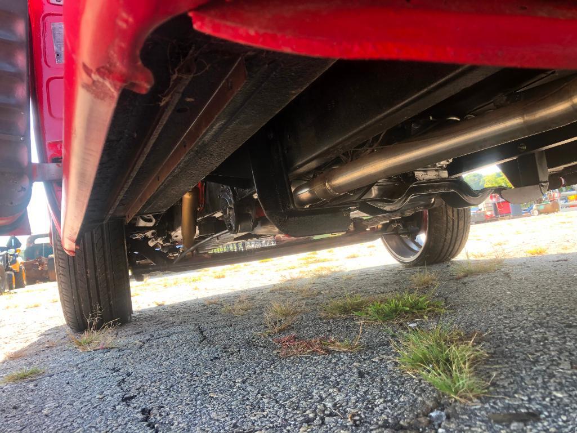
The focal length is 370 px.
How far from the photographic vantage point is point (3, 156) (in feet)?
5.69

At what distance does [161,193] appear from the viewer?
141cm

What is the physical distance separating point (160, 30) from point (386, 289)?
6.91ft

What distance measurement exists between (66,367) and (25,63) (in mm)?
1428

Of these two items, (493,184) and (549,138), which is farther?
(493,184)

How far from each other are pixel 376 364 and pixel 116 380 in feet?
3.11

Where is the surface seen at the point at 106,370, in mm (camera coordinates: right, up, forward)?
(-743, -629, 1490)

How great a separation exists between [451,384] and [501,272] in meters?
1.72

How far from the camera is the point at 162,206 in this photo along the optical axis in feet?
5.39

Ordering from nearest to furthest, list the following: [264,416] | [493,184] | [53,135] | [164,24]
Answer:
[164,24], [264,416], [53,135], [493,184]

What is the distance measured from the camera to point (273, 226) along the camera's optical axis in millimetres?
1789

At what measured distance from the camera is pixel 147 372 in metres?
1.38

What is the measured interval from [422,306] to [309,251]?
1526mm

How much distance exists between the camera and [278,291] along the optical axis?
3225 mm

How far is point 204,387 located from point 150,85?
0.96 m

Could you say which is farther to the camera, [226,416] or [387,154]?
[387,154]

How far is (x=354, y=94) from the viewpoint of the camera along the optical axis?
1001 millimetres

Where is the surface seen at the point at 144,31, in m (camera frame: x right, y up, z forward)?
(-0.17, 0.22, 0.44)

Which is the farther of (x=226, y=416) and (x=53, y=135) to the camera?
(x=53, y=135)

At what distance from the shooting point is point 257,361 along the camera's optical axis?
4.26 feet

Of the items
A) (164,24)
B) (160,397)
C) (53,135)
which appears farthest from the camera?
(53,135)

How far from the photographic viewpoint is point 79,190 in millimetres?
1098

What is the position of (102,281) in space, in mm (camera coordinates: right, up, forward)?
(-1151, -405, 2266)
